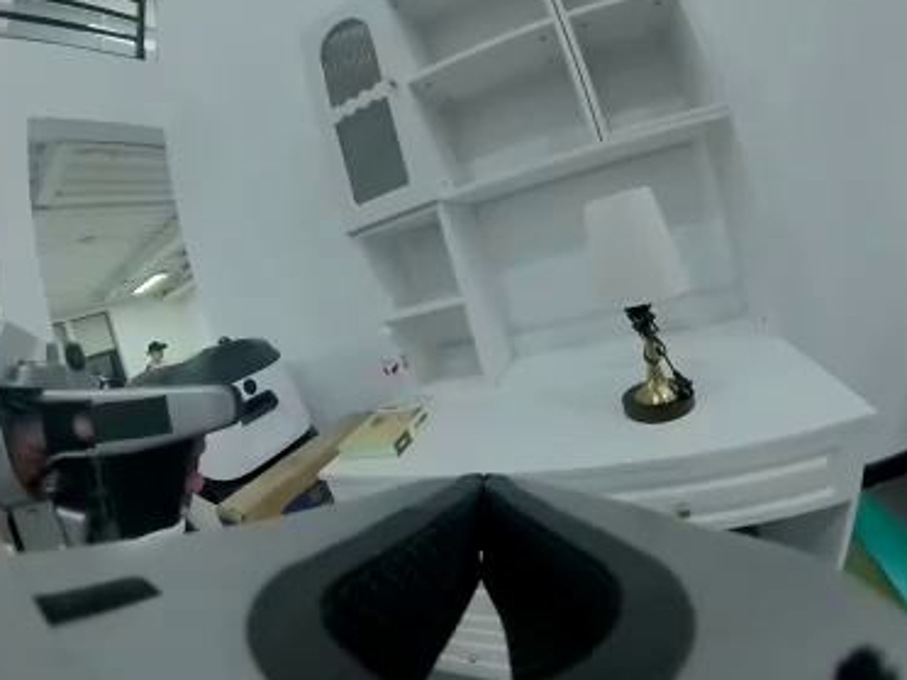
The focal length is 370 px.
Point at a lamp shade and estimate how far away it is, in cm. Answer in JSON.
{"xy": [635, 264], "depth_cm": 53.7}
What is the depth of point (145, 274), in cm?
417.9
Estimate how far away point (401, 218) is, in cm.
96.0
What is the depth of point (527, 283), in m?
1.129
